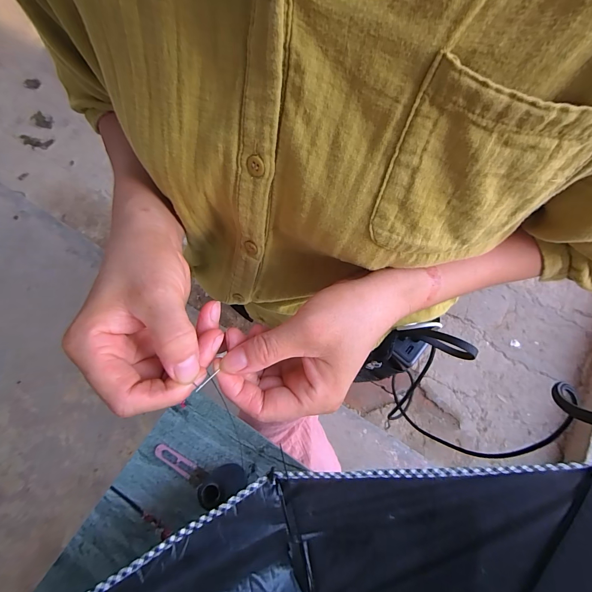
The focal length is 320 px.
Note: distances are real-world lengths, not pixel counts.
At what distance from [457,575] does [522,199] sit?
420mm

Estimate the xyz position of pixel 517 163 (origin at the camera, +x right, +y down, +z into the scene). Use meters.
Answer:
(0.097, -0.058, 0.140)

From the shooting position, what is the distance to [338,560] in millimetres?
380

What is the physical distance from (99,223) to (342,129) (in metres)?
1.57

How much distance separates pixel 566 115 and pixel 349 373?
15.0 cm

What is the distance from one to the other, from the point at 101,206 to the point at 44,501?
3.759ft

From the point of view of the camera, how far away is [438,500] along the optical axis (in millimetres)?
342

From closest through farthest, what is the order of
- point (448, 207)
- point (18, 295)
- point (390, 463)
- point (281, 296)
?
point (448, 207)
point (281, 296)
point (390, 463)
point (18, 295)

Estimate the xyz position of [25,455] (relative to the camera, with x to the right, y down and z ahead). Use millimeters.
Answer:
(-864, 508, 1022)

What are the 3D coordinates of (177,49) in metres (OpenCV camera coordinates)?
(-0.057, -0.119, 0.154)

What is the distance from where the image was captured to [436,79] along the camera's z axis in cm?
12.6

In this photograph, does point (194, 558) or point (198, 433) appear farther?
point (198, 433)

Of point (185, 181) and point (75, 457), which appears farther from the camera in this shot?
point (75, 457)

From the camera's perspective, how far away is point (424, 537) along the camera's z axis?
35.8cm

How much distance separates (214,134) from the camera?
0.572ft

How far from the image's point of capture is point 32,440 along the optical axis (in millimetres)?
1028

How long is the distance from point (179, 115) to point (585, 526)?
51.3 cm

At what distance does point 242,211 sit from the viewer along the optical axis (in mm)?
206

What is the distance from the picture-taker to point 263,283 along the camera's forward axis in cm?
28.4

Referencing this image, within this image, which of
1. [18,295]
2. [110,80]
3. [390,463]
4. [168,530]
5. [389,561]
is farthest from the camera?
[18,295]

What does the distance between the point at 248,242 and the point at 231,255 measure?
0.04 meters

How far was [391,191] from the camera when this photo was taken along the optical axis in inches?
6.31

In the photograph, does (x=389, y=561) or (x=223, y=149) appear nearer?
(x=223, y=149)
